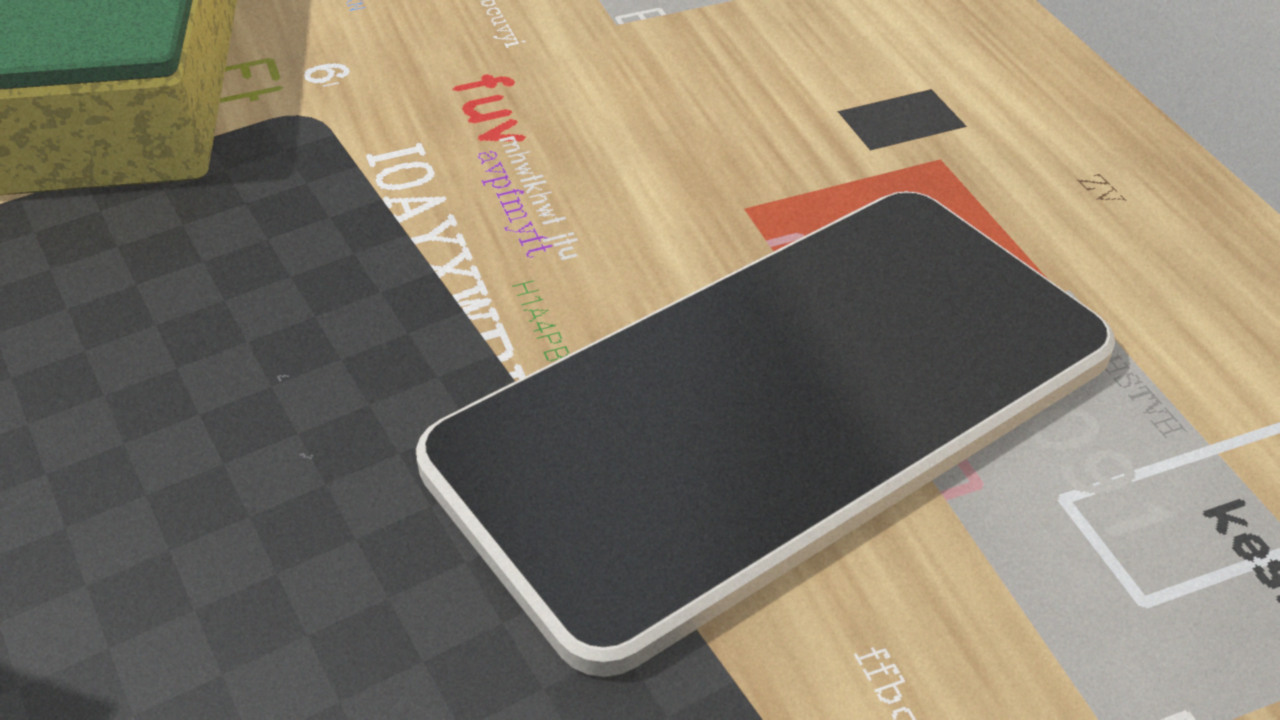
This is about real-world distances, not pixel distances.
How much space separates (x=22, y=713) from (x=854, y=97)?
0.262 meters

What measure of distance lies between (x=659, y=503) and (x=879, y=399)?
5.5cm

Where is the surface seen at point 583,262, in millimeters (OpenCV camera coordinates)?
(-14, -24, 334)

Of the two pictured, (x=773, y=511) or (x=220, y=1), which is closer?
(x=773, y=511)

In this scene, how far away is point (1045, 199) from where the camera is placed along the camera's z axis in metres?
0.350

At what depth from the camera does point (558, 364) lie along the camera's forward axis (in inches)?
11.69

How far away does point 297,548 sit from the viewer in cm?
27.2

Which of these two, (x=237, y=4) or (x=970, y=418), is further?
(x=237, y=4)

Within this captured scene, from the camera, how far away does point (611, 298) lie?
32.4 cm

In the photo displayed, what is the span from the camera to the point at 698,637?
25.6cm

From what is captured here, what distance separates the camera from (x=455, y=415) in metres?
0.286

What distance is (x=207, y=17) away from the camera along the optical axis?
0.375 meters

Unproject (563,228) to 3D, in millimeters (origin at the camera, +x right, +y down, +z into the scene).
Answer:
(-20, -34, 343)

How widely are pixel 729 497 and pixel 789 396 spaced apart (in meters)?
0.031

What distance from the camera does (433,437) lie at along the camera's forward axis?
0.925 feet

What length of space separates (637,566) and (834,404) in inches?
2.34
